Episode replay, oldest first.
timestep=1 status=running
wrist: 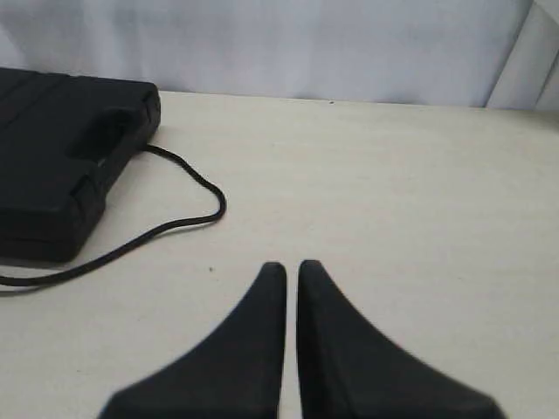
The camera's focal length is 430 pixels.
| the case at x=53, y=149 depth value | 41 cm |
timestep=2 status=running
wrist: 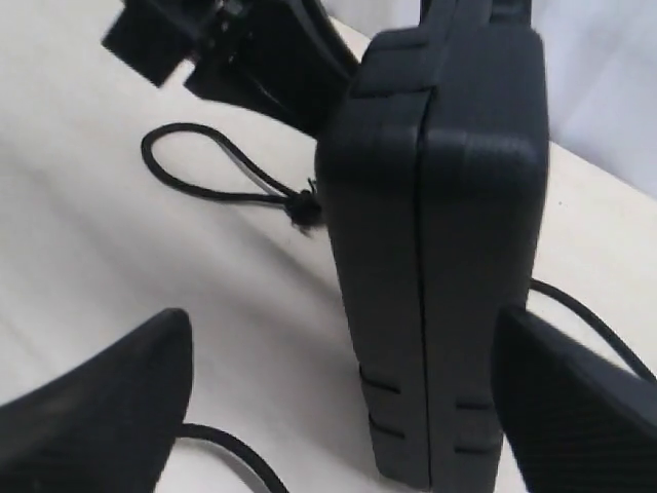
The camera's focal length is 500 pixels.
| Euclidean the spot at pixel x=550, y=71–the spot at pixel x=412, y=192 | 45 cm |
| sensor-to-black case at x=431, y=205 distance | 13 cm |
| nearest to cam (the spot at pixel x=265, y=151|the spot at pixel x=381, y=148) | the spot at pixel x=381, y=148 |
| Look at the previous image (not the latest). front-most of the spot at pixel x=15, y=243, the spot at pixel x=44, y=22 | the spot at pixel x=15, y=243 |
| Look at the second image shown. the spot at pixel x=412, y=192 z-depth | 13 cm |
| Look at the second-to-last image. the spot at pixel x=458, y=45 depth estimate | 70 cm |
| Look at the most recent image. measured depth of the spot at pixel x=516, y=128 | 13 cm |
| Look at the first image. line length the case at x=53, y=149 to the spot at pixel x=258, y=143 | 25 cm |
